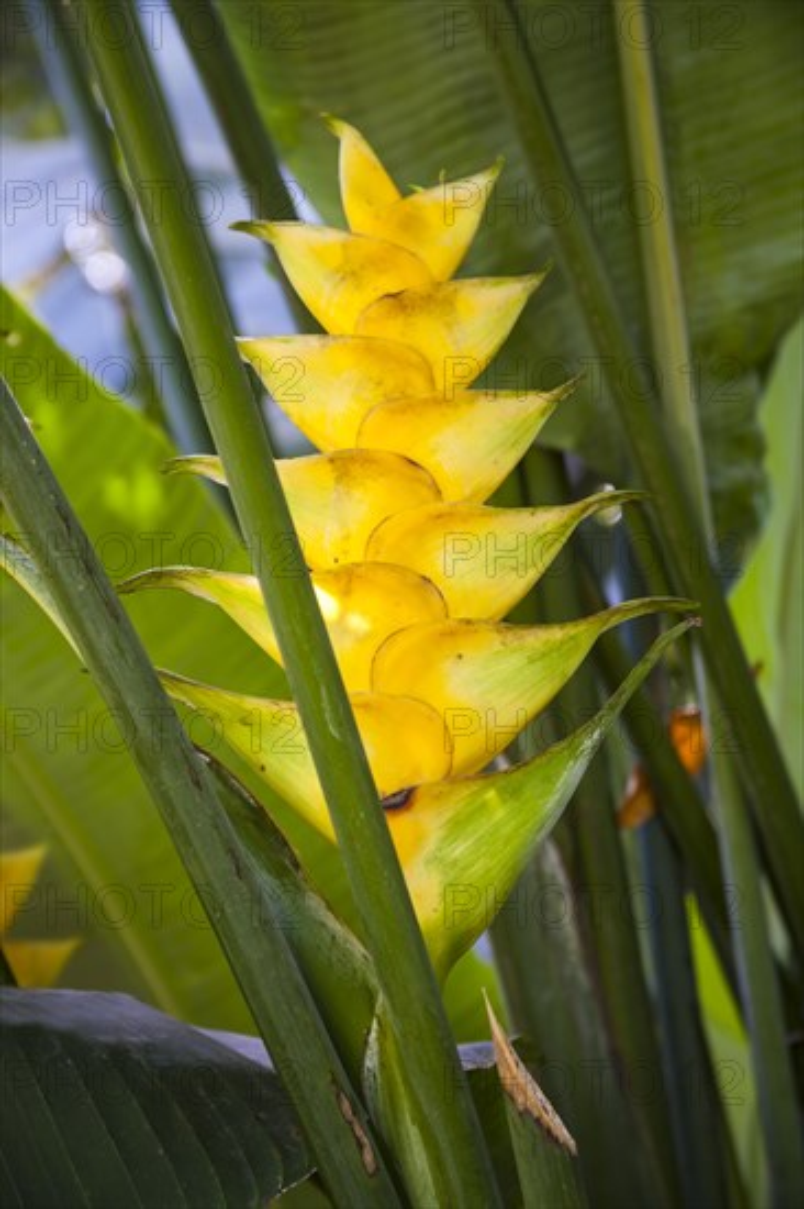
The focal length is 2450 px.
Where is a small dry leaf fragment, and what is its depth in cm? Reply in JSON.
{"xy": [526, 1089], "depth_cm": 68.5}
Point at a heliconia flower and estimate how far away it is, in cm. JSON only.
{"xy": [411, 548], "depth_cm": 73.2}
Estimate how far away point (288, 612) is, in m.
0.652
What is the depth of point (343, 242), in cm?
76.8
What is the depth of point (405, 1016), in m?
0.658
